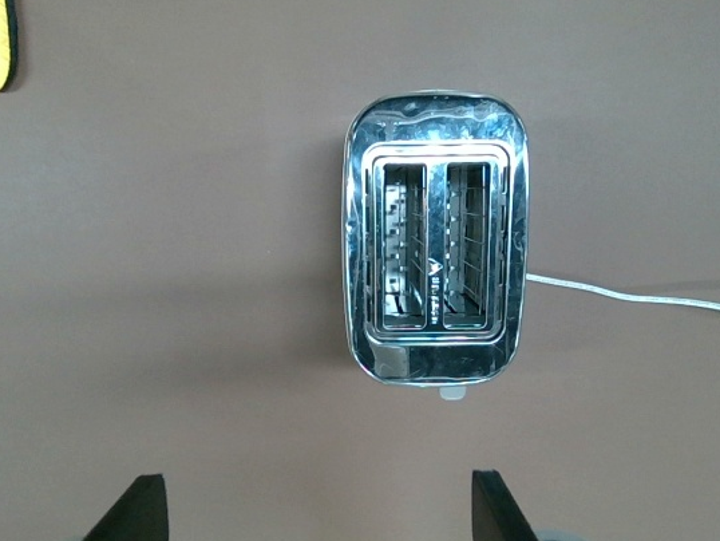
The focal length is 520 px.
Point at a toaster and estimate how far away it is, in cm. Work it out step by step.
Pixel: (435, 257)
Opposite edges: (434, 91), (434, 384)
Apparent span = 384 - 91 = 293 px
True span ~ 24.5 cm
Distance from the camera = focal length * true span / apparent span = 520 * 24.5 / 293 = 43.5 cm
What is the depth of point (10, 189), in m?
0.611
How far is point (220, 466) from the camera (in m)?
0.673
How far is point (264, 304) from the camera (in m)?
0.632
